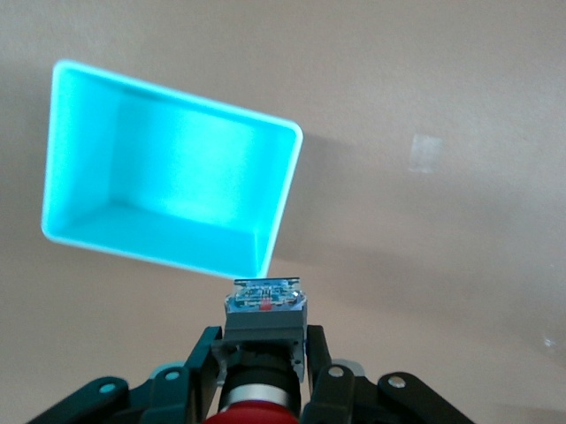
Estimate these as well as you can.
Q1. What's the range from the camera to the point at 31,85? No need to be exact. Use a full sentence.
A1. The point at 31,85 appears at a camera distance of 25 cm.

Q2. What's the range from the camera to the point at 270,326? No need to be exact. Use a full sentence.
A2. The point at 270,326 appears at a camera distance of 14 cm.

Q3. What's the range from the camera to the point at 332,223? No need to be exact. Use a full sentence.
A3. The point at 332,223 appears at a camera distance of 30 cm.

Q4. What's the range from the camera to the point at 380,291? No need to be exact. Use a full sentence.
A4. The point at 380,291 appears at a camera distance of 32 cm.

Q5. What's the range from the camera to the point at 383,334? No need to be exact. Use a full sentence.
A5. The point at 383,334 appears at a camera distance of 33 cm.

Q6. What's the range from the camera to the point at 210,280? No need to be exact. Use a full sentence.
A6. The point at 210,280 appears at a camera distance of 31 cm.

Q7. what depth is the point at 434,17 at
No need to be exact. Use a full sentence.
A7. The distance from the camera to the point at 434,17 is 25 cm.

